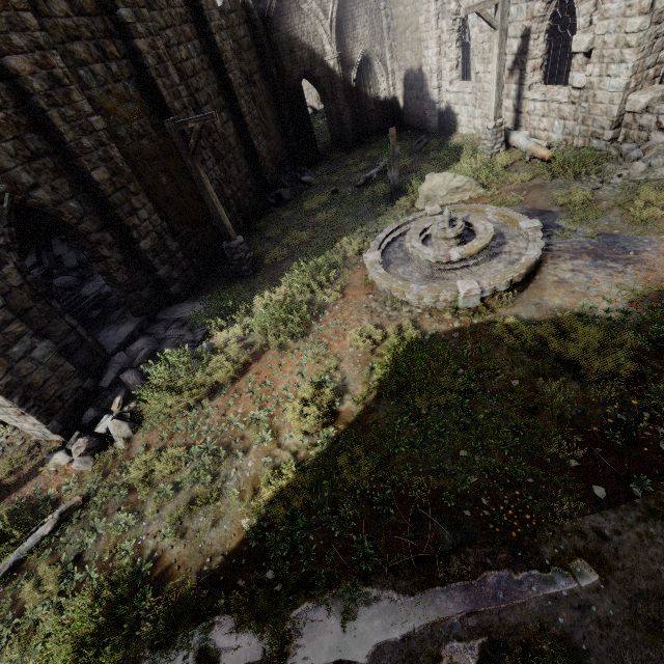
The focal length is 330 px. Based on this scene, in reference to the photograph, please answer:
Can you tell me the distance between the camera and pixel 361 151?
20.5m

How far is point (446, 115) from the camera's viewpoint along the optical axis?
17.9 metres

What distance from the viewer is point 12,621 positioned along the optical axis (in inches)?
200

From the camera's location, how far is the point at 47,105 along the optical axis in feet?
24.7

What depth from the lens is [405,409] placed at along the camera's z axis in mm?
5801

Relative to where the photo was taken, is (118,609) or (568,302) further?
(568,302)

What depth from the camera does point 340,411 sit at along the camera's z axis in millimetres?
6207

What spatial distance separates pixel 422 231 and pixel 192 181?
9.00 metres

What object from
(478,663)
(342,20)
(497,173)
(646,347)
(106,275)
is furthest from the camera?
(342,20)

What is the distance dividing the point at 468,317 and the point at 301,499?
15.6 feet

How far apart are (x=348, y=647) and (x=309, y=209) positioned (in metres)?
14.3

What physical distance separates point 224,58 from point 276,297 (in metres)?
11.9

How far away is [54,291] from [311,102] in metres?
37.6

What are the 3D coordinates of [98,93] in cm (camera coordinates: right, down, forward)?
(-639, -651, 907)

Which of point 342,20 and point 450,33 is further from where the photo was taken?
point 342,20

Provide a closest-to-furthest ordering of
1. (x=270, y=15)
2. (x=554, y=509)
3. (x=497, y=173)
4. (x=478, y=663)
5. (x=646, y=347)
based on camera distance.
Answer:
(x=478, y=663), (x=554, y=509), (x=646, y=347), (x=497, y=173), (x=270, y=15)

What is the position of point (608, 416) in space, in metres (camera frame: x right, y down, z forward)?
(4.05, 1.24, 4.86)

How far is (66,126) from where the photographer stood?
7.90 meters

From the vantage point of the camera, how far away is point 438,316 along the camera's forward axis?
722 centimetres

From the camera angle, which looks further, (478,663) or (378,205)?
(378,205)

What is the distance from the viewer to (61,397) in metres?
7.60

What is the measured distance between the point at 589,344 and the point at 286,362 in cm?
570

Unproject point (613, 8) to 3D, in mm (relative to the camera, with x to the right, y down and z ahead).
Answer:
(7689, -8822, 9062)
